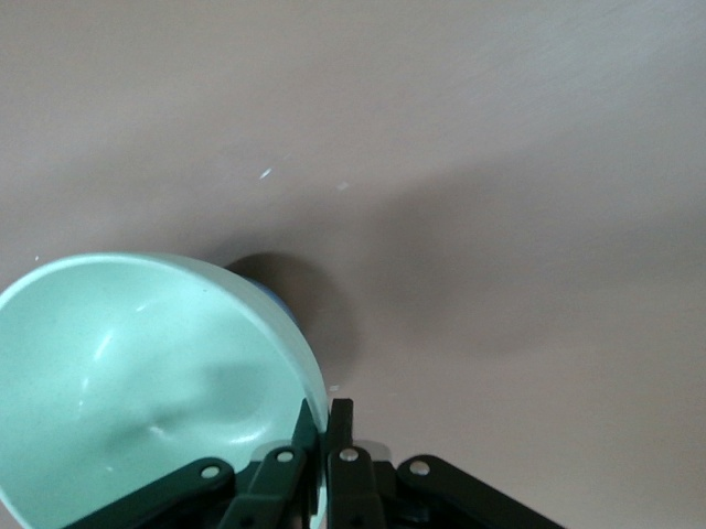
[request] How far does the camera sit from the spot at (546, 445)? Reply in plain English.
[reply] I'd estimate 331 mm.
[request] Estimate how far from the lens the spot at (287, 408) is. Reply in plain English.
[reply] Depth: 179 mm.
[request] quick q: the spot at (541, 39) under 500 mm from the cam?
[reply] Yes.
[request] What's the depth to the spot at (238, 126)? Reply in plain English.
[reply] 309 mm or so.
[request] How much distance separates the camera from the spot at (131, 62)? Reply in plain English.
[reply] 311 mm or so.
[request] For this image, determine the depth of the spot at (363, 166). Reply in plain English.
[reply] Roughly 299 mm from the viewpoint.
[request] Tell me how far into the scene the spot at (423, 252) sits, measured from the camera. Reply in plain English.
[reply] The depth is 308 mm.
